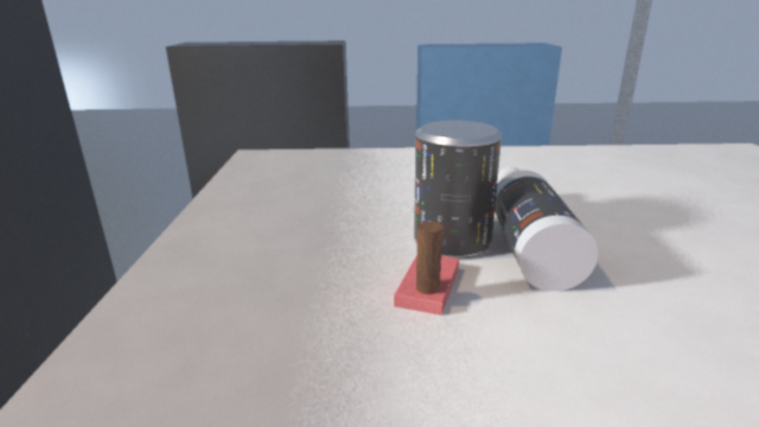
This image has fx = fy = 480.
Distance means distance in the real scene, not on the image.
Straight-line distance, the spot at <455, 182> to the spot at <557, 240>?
9.2 centimetres.
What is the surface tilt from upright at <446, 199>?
0 degrees.
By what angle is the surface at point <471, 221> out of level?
90 degrees.
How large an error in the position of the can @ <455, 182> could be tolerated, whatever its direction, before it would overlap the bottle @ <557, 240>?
0.5 centimetres.
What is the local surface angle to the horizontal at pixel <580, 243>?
90 degrees.
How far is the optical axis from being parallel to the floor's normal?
66 degrees.
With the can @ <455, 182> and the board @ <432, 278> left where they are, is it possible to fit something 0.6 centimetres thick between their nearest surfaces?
Yes.
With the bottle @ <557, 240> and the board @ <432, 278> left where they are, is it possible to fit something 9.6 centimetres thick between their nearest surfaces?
No.
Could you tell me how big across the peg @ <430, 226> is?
1.8 centimetres.
